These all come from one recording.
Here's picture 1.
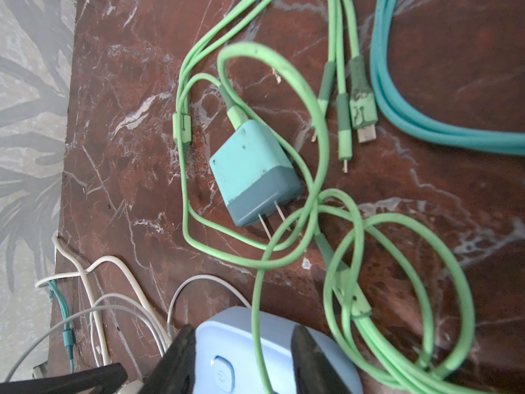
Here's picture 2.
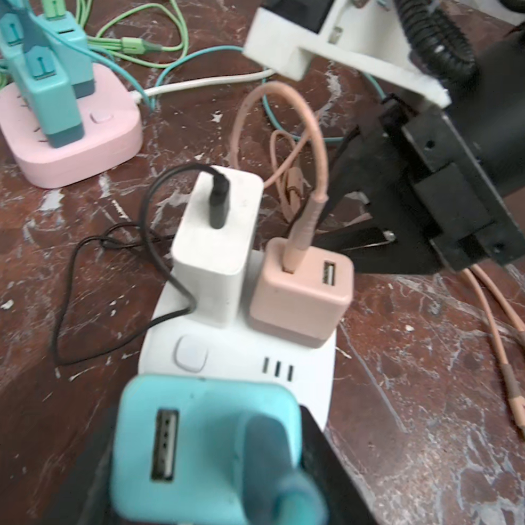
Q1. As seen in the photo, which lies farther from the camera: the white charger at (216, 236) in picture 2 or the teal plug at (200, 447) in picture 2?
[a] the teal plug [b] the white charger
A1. b

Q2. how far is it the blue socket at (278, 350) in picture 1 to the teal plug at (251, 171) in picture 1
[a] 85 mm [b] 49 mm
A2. a

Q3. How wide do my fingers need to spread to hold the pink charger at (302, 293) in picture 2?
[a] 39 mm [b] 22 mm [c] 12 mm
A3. a

